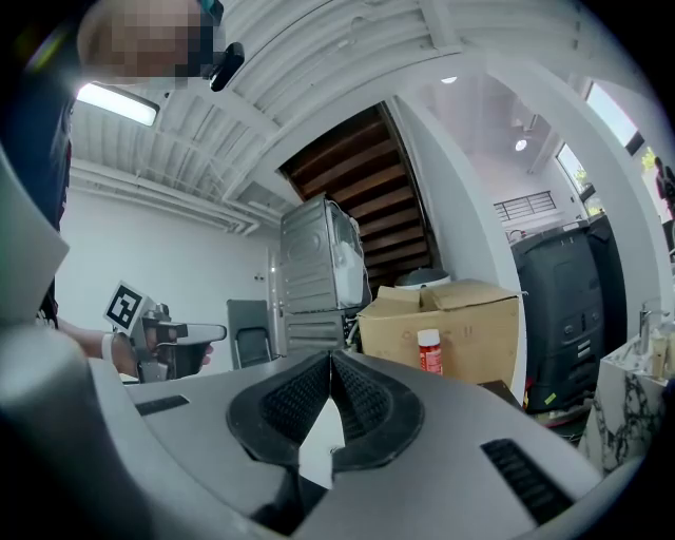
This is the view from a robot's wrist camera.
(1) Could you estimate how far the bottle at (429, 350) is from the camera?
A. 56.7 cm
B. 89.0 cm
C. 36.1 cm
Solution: C
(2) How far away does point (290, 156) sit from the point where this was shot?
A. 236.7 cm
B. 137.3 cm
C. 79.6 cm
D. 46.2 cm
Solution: B
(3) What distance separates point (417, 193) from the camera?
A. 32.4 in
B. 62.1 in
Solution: B
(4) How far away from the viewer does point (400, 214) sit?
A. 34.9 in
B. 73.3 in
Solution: B
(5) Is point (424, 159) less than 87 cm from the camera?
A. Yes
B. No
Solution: B
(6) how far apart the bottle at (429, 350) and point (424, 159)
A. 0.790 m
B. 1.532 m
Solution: B
